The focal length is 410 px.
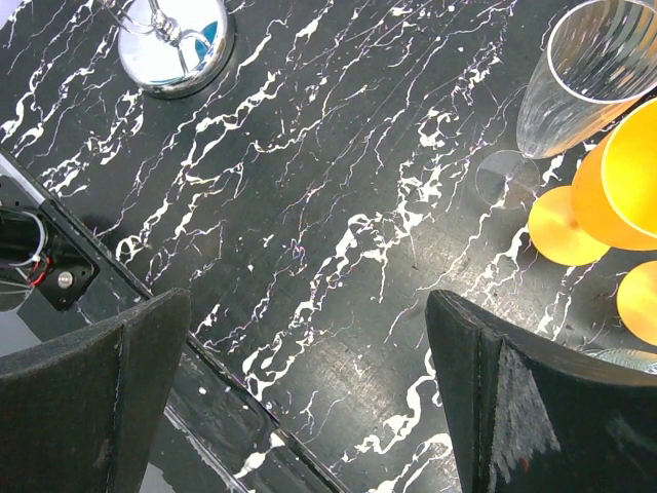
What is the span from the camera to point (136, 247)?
1.513ft

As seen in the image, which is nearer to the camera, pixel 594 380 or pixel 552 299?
pixel 594 380

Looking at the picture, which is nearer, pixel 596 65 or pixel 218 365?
pixel 596 65

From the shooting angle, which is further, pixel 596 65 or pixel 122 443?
pixel 596 65

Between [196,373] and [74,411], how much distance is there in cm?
37.4

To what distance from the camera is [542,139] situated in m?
0.247

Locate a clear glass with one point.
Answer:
[585, 82]

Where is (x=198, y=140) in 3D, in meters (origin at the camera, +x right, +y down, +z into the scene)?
(-0.150, -0.126, 0.463)

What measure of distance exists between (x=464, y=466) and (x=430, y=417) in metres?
0.282

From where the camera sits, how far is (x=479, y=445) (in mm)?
102

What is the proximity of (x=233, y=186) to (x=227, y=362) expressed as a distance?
7.42 inches

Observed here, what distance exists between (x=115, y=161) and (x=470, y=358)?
19.55 inches

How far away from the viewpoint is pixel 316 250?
416 millimetres

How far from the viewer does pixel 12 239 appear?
433mm

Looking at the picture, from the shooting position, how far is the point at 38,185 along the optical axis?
0.504m

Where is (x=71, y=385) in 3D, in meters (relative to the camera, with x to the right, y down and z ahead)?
(-0.050, 0.026, 0.077)

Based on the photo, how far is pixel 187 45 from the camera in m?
0.457

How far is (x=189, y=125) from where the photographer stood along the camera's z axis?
0.468 m
